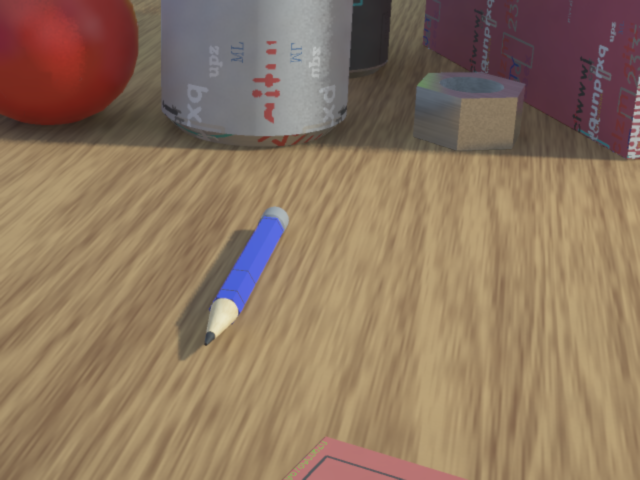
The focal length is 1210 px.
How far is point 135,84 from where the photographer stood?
52.3cm

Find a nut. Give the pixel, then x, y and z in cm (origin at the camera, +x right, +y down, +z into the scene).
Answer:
(468, 111), at (5.5, -4.8, 44.9)

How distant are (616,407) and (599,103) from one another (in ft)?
0.705

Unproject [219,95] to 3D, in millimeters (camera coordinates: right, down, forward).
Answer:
(-36, -52, 436)

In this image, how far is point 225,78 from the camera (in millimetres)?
433

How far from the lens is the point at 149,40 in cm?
60.3

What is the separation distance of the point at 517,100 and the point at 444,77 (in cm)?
3.6

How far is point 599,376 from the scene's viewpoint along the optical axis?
29.0cm

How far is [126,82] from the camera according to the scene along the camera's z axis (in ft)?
1.501

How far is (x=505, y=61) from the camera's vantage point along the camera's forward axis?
0.537 m

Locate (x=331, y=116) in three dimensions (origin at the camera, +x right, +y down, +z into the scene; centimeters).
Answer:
(0.4, -4.6, 45.3)

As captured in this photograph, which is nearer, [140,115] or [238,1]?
[238,1]

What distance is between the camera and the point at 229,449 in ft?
0.828

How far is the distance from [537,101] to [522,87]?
0.160 feet

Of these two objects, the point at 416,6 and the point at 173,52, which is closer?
the point at 173,52

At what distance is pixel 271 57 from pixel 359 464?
0.840 feet

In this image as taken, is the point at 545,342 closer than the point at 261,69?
Yes

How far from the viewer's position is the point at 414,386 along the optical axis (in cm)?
28.2
